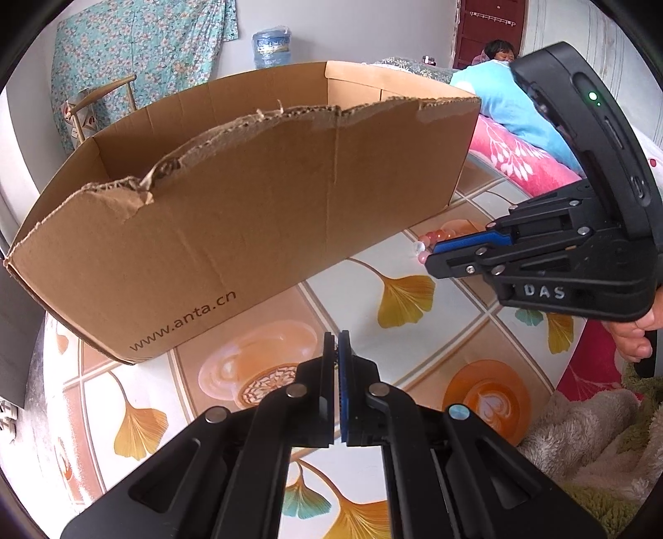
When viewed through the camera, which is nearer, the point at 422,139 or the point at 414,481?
the point at 414,481

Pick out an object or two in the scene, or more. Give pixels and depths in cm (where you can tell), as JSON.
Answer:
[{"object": "ginkgo-leaf tablecloth", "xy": [405, 298], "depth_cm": 16.1}, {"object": "person", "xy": [501, 52]}, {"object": "fluffy beige cloth", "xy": [588, 435]}, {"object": "box", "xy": [248, 199], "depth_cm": 10.0}]

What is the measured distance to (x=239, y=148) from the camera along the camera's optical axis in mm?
80

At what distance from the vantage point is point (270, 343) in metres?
0.14

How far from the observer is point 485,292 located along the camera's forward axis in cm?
16.4

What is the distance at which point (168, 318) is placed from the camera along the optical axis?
117 millimetres

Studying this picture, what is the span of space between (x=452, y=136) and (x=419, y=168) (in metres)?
0.04

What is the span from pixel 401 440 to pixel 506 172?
416 mm

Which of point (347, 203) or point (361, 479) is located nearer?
point (361, 479)

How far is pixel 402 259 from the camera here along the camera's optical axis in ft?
0.59

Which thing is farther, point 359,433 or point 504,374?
point 504,374

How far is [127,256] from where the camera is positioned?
0.08 meters

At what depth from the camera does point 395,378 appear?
0.13 meters

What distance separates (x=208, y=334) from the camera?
0.472ft

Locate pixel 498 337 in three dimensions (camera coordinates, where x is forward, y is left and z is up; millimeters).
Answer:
(142, -111, -39)

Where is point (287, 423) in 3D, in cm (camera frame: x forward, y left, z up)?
(6.5, 1.3, -4.2)

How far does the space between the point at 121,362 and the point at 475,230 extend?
0.30m

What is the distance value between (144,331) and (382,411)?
0.417 feet
